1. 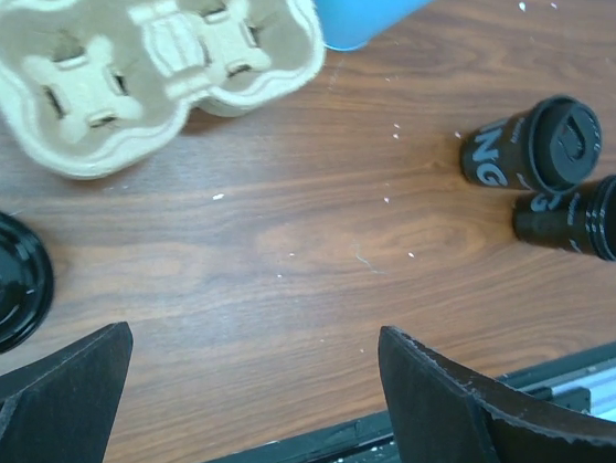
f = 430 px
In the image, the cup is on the right.
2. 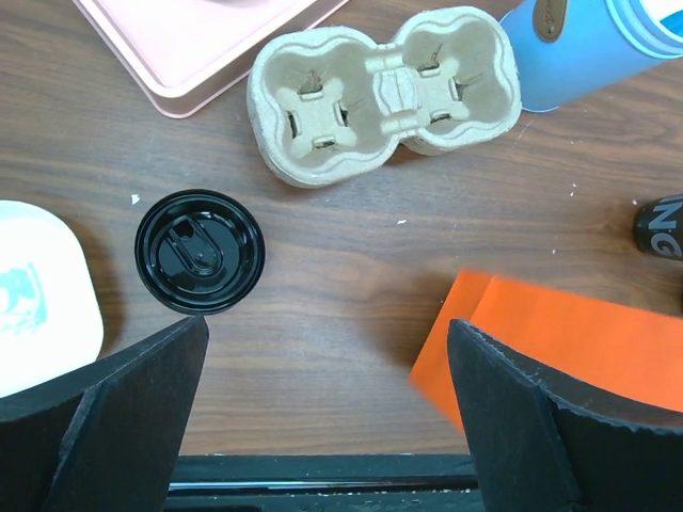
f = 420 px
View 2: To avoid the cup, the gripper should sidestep left.
